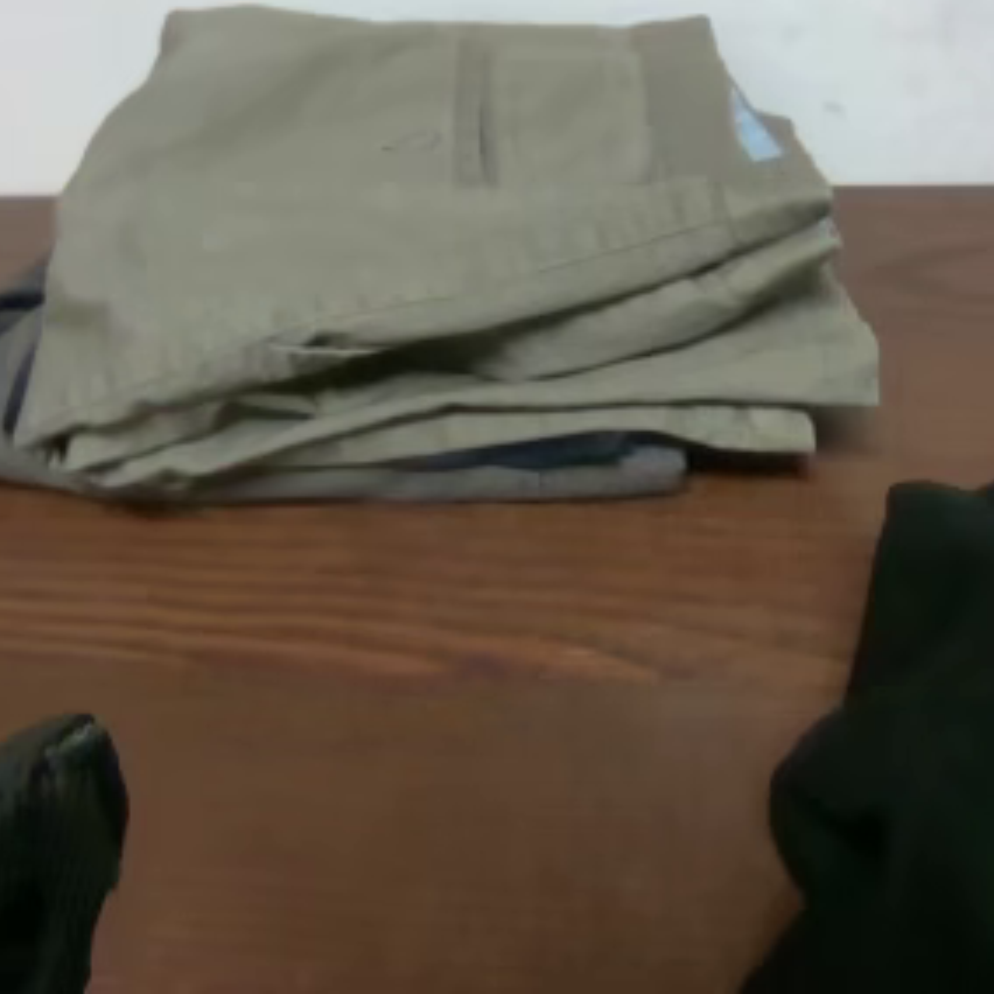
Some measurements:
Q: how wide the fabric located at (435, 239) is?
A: Looks like 25.7 centimeters.
